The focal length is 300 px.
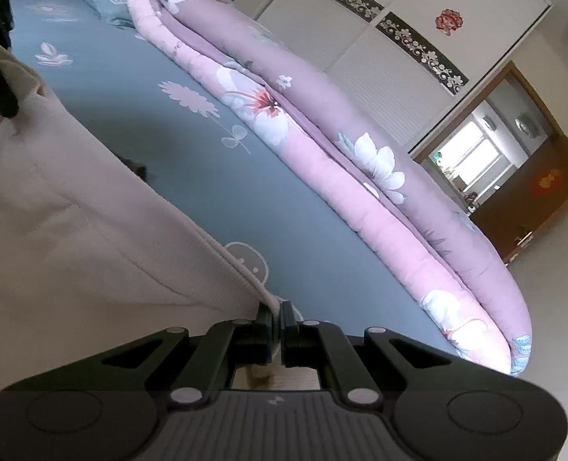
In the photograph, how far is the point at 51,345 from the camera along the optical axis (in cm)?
13.8

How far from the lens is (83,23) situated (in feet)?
1.69

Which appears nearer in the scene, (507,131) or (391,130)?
(391,130)

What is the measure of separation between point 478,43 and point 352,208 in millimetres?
1987

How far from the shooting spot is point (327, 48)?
6.268 ft

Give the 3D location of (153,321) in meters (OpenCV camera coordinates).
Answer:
(-0.084, 0.059, 0.175)

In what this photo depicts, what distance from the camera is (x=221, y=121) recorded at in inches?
23.19

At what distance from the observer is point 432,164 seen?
169.22 inches

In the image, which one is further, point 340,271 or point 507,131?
point 507,131

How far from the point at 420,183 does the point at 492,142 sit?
4.48m

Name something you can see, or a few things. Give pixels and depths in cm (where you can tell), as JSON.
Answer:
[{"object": "brown door", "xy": [547, 173]}, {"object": "white wardrobe", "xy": [387, 44], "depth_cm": 174.3}, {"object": "pink quilt", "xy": [326, 132], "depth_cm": 60.3}]

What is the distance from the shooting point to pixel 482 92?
1.94m

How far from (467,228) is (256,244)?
0.48 meters

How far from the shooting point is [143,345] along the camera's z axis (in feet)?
0.25

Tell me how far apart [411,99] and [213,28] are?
5.479ft

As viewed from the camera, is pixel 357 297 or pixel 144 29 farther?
pixel 144 29

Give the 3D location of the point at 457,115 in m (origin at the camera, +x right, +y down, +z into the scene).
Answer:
(1.401, -0.931, 1.982)

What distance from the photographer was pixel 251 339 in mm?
94
